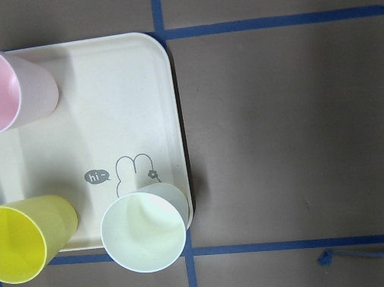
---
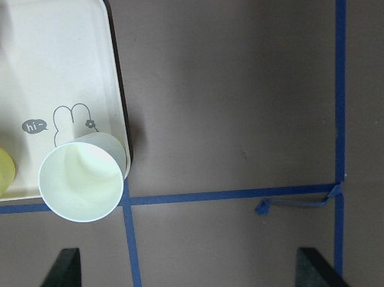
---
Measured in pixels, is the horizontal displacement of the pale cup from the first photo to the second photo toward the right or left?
left
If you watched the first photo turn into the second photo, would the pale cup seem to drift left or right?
left
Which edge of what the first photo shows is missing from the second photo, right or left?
left
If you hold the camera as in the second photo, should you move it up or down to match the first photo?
up
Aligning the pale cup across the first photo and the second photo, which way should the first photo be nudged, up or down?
up
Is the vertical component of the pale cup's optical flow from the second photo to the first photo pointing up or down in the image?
down
